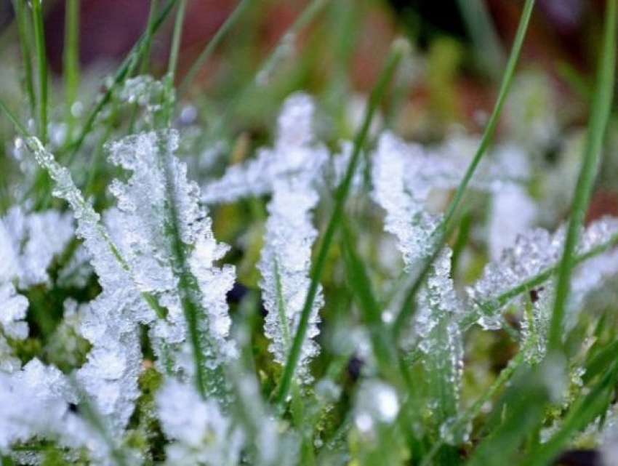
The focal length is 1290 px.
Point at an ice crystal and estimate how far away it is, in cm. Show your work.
Pixel: (285, 222)
Endpoints: (285, 102), (300, 373)
Span in the image = sqrt((300 - 285)^2 + (373 - 102)^2) = 271 px
Actual span ≈ 3.4 cm
Distance from the camera = focal length * actual span / span in the image = 1290 * 3.4 / 271 = 16.2 cm
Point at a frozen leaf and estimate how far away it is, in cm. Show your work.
Pixel: (171, 253)
Endpoints: (137, 135), (213, 392)
Span in the image = sqrt((213 - 137)^2 + (392 - 135)^2) = 268 px
Actual span ≈ 2.8 cm
Distance from the camera = focal length * actual span / span in the image = 1290 * 2.8 / 268 = 13.5 cm
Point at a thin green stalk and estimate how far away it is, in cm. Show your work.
Pixel: (337, 214)
Endpoints: (276, 400), (398, 39)
Span in the image = sqrt((398 - 276)^2 + (400 - 39)^2) = 381 px
Actual span ≈ 3.7 cm
Distance from the camera = focal length * actual span / span in the image = 1290 * 3.7 / 381 = 12.5 cm
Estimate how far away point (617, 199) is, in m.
0.208
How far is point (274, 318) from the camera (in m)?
0.136
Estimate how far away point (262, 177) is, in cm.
18.5
